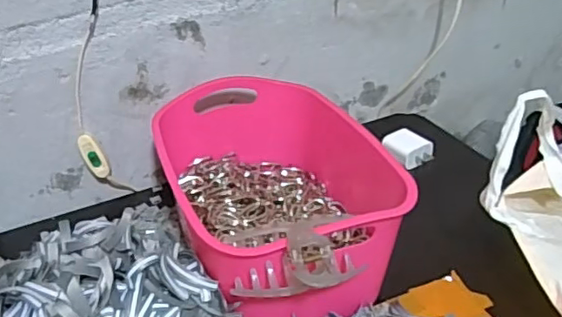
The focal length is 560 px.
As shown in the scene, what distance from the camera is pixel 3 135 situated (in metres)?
0.594

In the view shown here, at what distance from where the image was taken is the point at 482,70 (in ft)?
2.911

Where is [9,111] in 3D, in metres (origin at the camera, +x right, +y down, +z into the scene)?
(-0.300, -0.051, 0.582)

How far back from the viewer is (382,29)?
2.471 feet

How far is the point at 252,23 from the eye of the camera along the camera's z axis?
2.164 ft

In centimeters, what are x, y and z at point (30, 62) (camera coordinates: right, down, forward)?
(-26.6, -10.2, 56.4)

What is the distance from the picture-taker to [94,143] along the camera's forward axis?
0.632 meters

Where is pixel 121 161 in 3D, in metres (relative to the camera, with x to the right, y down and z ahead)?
(-0.200, 0.003, 0.677)

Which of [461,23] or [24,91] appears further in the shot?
[461,23]

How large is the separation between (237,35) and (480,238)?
34.2 centimetres

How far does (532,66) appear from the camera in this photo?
0.928 m

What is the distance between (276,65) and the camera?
2.315 ft

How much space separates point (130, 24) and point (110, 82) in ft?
0.230

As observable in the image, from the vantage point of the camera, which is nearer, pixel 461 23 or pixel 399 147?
pixel 399 147

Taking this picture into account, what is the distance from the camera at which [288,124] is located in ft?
2.194

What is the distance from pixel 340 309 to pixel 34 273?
264mm

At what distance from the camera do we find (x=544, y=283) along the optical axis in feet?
1.606

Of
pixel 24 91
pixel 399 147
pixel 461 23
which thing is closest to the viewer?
pixel 24 91

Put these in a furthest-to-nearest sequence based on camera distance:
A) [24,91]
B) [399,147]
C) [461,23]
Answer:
[461,23] → [399,147] → [24,91]

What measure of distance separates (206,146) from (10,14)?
258 mm

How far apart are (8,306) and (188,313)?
0.480 ft

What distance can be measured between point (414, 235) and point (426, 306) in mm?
102
